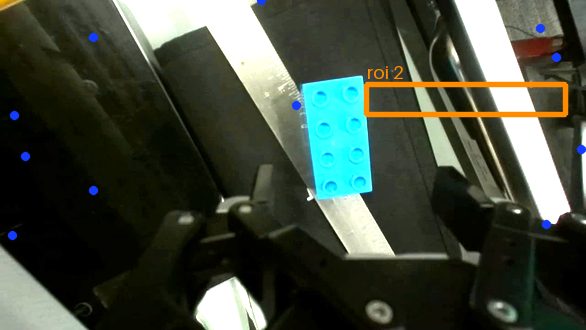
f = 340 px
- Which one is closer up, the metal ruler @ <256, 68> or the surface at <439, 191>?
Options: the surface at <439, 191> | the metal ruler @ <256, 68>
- the surface at <439, 191>
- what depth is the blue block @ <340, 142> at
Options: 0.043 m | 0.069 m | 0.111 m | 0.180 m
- 0.180 m
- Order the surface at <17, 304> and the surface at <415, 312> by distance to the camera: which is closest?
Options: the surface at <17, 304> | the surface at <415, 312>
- the surface at <415, 312>
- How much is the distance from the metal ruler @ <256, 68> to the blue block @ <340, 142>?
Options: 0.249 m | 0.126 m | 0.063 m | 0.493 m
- 0.063 m
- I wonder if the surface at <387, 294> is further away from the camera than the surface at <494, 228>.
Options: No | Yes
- No
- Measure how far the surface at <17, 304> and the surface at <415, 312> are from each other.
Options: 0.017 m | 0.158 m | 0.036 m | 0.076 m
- 0.158 m
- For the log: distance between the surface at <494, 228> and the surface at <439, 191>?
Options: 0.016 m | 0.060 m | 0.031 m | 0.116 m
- 0.060 m
